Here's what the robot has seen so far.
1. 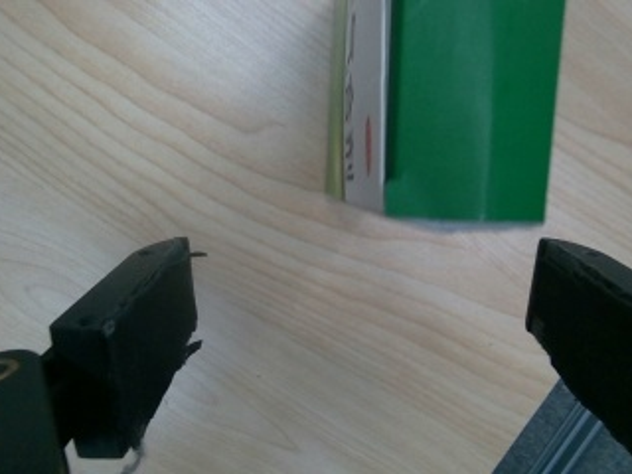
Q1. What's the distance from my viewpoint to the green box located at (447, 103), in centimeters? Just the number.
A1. 6.3

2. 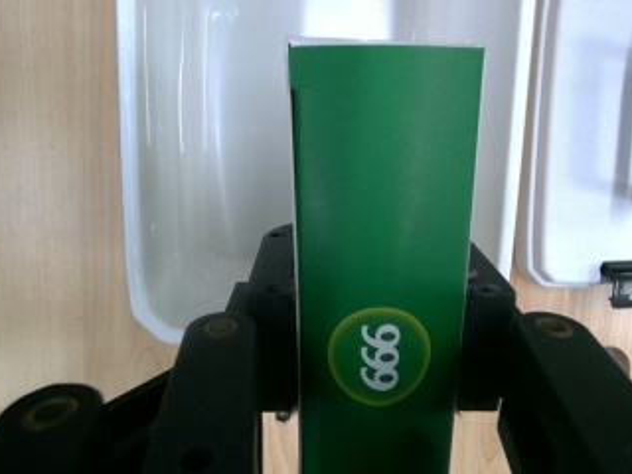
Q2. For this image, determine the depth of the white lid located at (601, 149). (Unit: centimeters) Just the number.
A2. 30.7

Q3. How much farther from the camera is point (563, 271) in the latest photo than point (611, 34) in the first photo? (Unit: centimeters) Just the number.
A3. 11.4

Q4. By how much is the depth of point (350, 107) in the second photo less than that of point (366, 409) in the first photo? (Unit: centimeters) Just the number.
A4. 15.7

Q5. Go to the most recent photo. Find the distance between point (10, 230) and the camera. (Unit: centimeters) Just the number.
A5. 30.2

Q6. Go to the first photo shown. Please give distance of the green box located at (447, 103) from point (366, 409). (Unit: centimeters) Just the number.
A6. 19.3

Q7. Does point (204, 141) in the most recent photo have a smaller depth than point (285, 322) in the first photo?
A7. no

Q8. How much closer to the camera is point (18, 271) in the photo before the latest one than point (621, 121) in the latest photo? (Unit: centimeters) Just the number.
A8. 10.5

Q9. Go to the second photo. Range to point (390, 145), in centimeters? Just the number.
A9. 6.6

